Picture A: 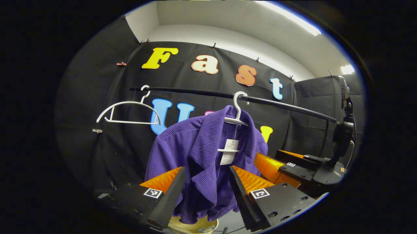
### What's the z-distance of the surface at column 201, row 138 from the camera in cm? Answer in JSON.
{"result_cm": 22.1}

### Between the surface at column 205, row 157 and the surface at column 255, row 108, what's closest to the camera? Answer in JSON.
{"result": "surface at column 205, row 157"}

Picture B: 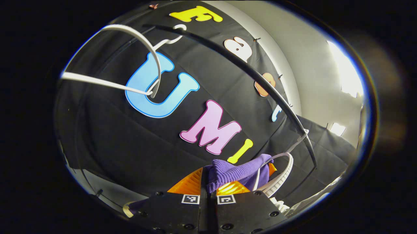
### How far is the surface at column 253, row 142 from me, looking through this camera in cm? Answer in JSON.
{"result_cm": 84.9}

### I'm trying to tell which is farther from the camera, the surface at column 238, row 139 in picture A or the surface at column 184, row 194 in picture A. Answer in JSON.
{"result": "surface at column 238, row 139 in picture A"}

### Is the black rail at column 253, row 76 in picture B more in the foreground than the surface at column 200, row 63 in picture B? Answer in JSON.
{"result": true}

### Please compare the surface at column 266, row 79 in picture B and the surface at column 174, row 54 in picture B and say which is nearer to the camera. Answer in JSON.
{"result": "surface at column 174, row 54 in picture B"}

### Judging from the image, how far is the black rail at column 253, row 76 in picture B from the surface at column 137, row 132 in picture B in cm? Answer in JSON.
{"result_cm": 54.3}

